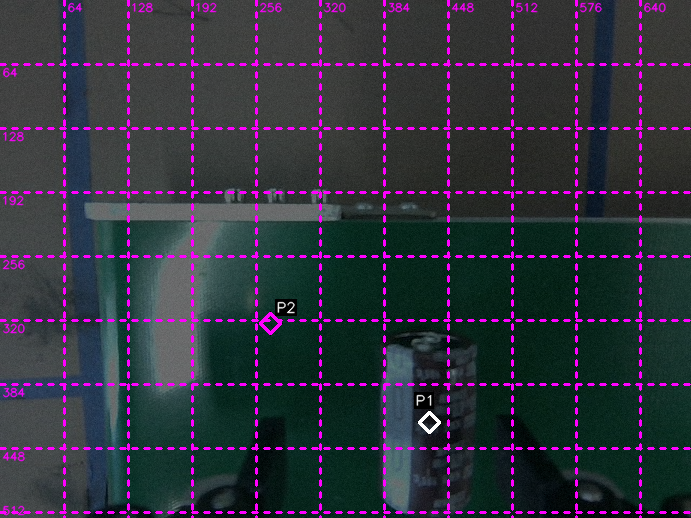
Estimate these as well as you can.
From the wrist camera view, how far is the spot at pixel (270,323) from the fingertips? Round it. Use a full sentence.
The spot at pixel (270,323) lies roughly 5cm from the fingertips.

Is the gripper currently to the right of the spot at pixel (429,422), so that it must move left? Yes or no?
no

